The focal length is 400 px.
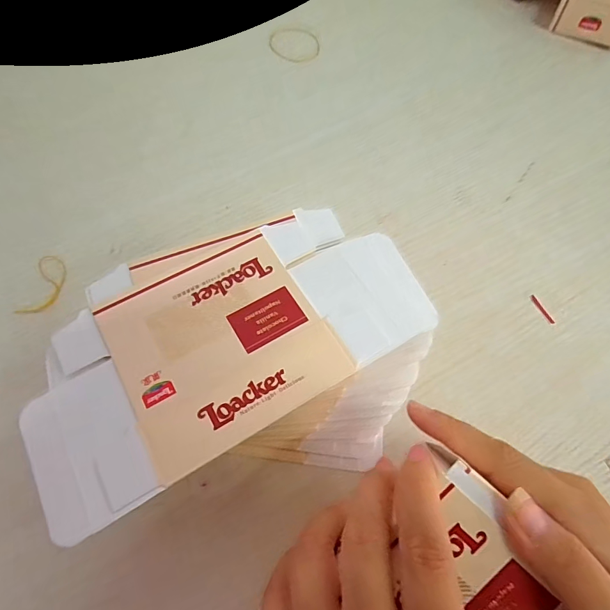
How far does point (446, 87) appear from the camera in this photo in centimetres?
38.4

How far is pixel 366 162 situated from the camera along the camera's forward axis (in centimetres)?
34.5

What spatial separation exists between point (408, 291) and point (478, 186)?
0.174m

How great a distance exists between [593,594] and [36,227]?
387 millimetres

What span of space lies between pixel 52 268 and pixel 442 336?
28.9 cm

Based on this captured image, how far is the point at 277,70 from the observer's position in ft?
1.275

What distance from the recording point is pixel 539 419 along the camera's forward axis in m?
0.260

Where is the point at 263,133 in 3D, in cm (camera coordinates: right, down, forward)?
(-3.7, -15.3, 35.5)

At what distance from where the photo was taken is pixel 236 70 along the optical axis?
38.9 centimetres

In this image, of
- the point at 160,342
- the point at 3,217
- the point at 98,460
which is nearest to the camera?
the point at 98,460

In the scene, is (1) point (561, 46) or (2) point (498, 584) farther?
(1) point (561, 46)

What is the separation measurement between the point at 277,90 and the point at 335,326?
27.5 cm

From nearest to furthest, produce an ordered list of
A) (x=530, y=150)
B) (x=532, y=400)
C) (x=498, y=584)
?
1. (x=498, y=584)
2. (x=532, y=400)
3. (x=530, y=150)

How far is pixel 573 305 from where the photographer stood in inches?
11.66

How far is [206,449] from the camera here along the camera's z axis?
0.585 ft

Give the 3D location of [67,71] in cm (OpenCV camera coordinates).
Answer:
(-23.3, -23.0, 39.1)

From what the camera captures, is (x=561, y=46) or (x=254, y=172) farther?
(x=561, y=46)

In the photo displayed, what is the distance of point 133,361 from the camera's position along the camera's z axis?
0.197 metres

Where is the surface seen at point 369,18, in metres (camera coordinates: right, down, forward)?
(0.067, -0.300, 0.417)

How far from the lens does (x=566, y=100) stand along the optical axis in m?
0.385

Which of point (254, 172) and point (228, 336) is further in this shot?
point (254, 172)

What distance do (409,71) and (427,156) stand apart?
0.342 feet

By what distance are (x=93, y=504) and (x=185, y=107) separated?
34.0cm
